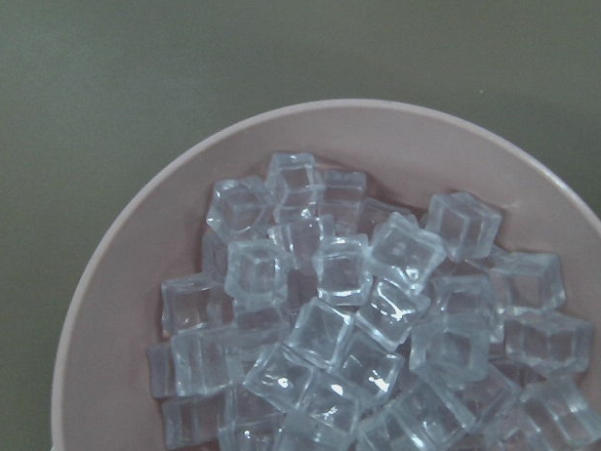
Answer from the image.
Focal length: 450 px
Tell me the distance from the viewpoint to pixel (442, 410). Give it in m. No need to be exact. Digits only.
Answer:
0.17
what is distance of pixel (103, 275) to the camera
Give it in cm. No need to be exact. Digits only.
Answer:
16
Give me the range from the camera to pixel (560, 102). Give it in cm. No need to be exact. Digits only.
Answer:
29
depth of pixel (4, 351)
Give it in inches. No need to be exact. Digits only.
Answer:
10
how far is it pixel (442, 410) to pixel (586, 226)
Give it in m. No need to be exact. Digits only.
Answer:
0.09
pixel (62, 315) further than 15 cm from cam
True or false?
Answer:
True
